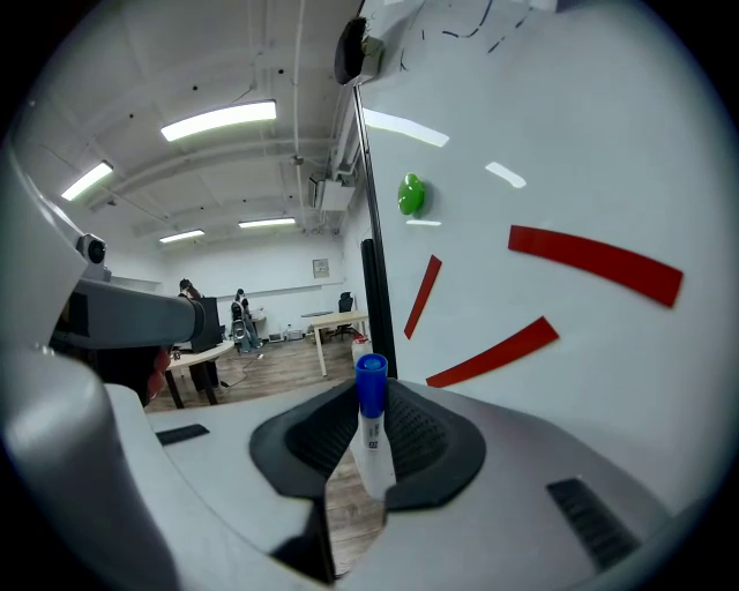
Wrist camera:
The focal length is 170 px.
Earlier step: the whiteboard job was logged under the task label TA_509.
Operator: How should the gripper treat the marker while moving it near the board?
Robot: Keep a steady, moderate grip on its body so it doesn't slip or tilt, and avoid knocking it against the board.
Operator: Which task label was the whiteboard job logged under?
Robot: TA_509
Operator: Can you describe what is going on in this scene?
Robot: A gripper is holding a marker beside a large whiteboard with red strips, a green round piece and some dark pen marks on it. Behind it is a bright room with a wooden floor, tables and ceiling lights. A couple of people are in the background.
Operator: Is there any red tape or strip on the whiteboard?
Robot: Yes, several red strips.
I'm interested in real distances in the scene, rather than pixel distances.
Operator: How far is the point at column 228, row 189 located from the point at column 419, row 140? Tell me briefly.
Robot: Just about 4.31 meters.
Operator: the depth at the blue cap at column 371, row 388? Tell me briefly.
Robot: It's about 0.10 meters away.
